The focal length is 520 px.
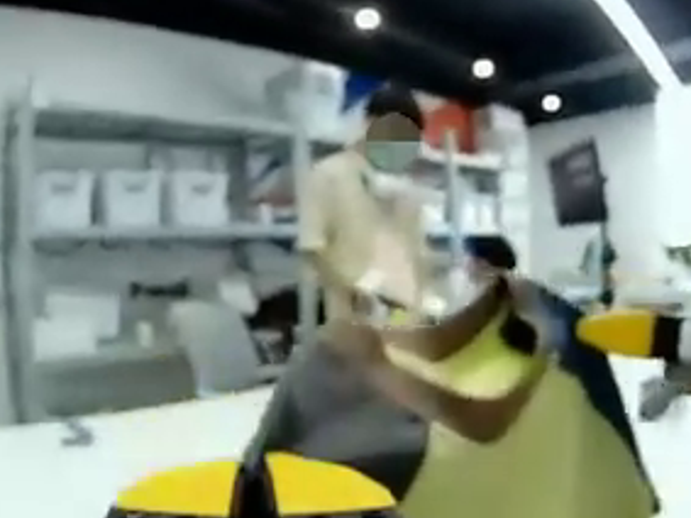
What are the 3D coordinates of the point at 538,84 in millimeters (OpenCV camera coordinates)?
(2152, -1813, 5138)

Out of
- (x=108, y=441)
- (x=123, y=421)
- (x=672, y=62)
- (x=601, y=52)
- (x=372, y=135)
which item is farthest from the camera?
(x=601, y=52)

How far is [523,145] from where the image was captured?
543.0 centimetres

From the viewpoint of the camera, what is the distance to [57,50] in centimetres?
245.6

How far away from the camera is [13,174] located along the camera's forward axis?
2242mm

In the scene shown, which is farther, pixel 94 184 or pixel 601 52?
pixel 601 52

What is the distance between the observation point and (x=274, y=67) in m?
3.59

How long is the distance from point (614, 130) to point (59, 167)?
210.15 inches

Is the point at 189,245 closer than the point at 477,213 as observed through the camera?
Yes

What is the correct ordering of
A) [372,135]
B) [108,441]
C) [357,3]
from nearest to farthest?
[108,441]
[372,135]
[357,3]

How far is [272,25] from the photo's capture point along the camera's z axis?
3562 mm

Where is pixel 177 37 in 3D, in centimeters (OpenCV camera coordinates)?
(-105.7, -144.0, 302.8)

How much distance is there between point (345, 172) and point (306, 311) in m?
1.19

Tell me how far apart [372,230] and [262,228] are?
0.98 m

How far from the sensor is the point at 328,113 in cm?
308.8

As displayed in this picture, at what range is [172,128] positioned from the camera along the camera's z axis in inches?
101.15

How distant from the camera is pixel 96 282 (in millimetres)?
2607

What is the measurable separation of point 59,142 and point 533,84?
467.6 cm

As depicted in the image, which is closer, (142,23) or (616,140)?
(142,23)

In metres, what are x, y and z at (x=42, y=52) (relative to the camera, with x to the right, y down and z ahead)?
(-1.668, -1.166, 2.392)

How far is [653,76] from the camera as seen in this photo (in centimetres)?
465.0

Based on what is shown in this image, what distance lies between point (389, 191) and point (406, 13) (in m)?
2.78

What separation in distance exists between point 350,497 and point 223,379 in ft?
6.78
